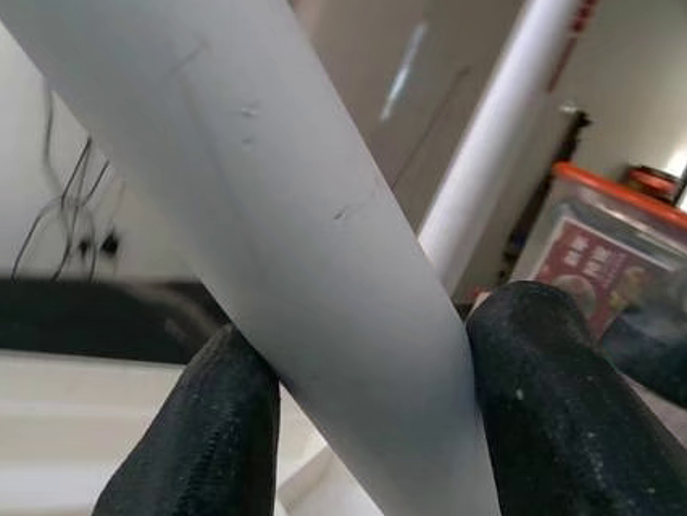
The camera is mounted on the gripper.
Depth estimate for the loose white leg seen at [273, 207], please. A rough figure will do. Don't use digits. Seven centimetres.
What distance is the point at [495, 363] from the camera at? A rough figure will do. Don't use digits. Eight centimetres.
Any idea how far the loose white leg seen at [273, 207] is from the point at [218, 478]? A rough figure will do. Don't use digits. Three centimetres.
Along the viewing direction, how far away is the point at [226, 470]? A rough figure will do. Don't use digits. Six centimetres.
What depth does the camera see the point at [558, 353] at? A rough figure will do. Don't use digits. Seven centimetres.
